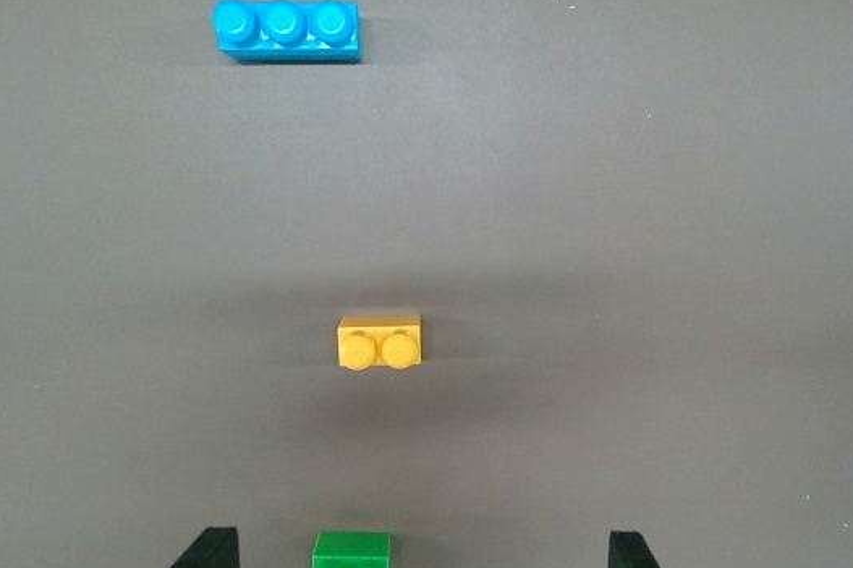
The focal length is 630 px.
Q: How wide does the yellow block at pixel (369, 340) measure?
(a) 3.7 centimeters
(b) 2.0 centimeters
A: (a) 3.7 centimeters
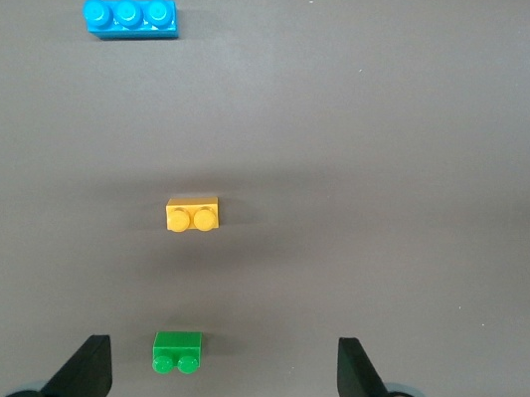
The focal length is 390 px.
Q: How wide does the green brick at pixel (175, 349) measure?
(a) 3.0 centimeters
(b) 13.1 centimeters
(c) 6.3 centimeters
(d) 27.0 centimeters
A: (c) 6.3 centimeters
